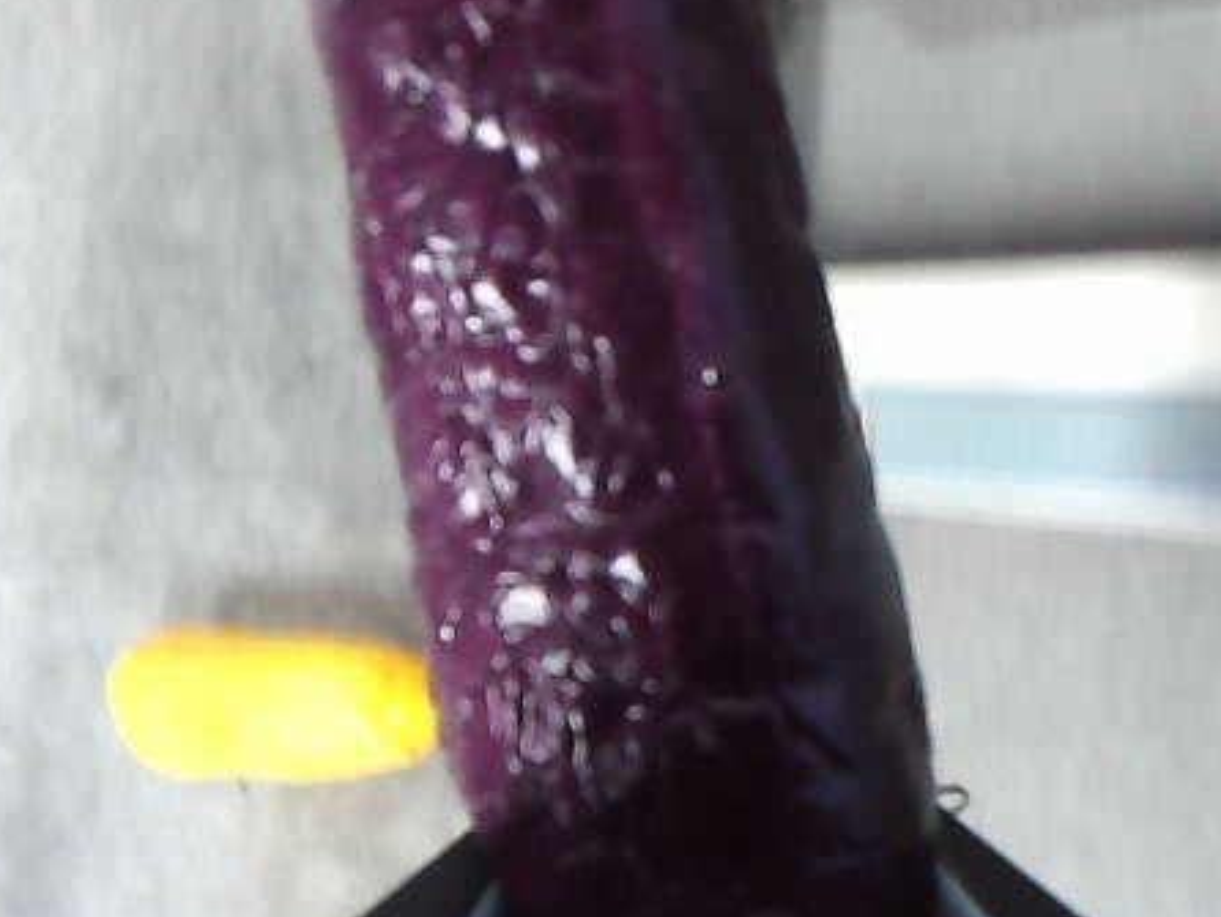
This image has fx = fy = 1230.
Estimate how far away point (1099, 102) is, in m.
0.250
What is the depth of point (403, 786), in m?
0.372
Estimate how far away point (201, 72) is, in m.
0.410
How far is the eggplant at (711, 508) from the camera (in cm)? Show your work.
True span: about 3.9 cm
Edges: (416, 563), (871, 479)
Span in the image = sqrt((871 - 416)^2 + (563 - 479)^2) = 463 px
Distance from the camera = focal length * true span / span in the image = 1230 * 3.9 / 463 = 10.4 cm
